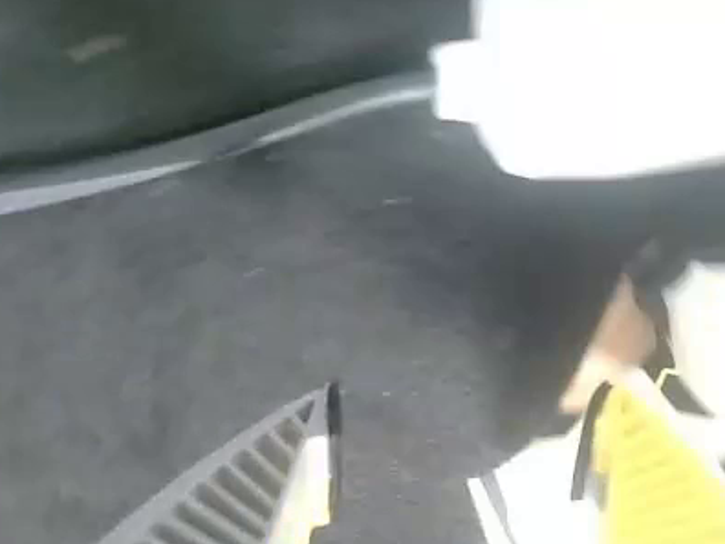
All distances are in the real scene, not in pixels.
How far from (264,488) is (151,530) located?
1.5 cm

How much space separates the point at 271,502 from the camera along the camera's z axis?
0.335ft

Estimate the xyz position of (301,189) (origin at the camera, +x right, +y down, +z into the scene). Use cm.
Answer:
(-1.2, -1.6, 16.4)

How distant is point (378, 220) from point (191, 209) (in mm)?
37

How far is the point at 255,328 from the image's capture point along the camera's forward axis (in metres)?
0.181

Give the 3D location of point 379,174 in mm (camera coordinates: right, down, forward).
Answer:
(3, -19, 166)

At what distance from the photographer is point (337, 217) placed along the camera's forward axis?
0.170 meters

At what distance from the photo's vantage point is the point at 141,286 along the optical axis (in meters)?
0.169

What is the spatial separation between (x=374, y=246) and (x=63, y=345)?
2.57 inches

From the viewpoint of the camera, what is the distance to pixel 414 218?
0.568 ft

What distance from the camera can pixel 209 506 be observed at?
99mm

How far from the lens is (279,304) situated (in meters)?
0.179

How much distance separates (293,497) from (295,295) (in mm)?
77

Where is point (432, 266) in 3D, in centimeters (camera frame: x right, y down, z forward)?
(1.5, -0.1, 18.1)

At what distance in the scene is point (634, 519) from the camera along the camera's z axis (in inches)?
3.83

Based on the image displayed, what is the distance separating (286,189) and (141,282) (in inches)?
1.35

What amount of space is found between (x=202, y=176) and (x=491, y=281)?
0.223 ft

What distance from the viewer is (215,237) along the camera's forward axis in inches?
6.56

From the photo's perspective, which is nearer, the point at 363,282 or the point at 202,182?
the point at 202,182
